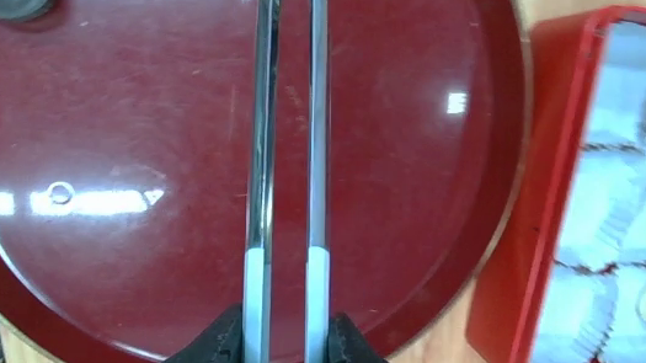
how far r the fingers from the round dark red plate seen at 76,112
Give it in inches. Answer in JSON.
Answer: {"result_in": 7.1}
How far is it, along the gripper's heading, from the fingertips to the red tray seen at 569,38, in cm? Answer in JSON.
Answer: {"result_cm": 15.9}
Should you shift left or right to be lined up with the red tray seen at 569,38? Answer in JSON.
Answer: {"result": "right"}
